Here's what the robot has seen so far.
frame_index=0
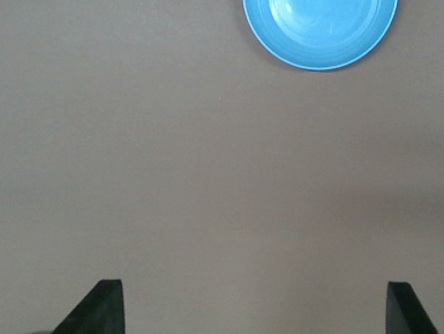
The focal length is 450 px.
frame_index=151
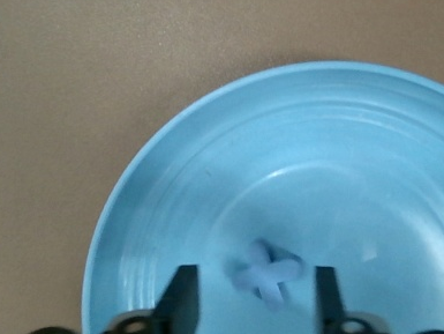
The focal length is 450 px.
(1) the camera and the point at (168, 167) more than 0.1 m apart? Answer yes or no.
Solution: yes
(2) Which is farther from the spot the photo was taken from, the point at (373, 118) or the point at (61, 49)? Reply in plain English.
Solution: The point at (61, 49), by depth.
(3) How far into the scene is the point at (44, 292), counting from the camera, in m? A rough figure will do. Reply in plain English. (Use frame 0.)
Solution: About 0.74 m from the camera.
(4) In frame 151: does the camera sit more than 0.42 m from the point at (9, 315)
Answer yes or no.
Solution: no
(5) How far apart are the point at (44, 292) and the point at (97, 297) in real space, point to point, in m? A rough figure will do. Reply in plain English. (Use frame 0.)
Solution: Around 0.65 m, point to point.
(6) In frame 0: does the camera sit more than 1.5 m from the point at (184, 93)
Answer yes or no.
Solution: no
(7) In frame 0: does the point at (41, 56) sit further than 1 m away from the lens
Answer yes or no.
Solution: no
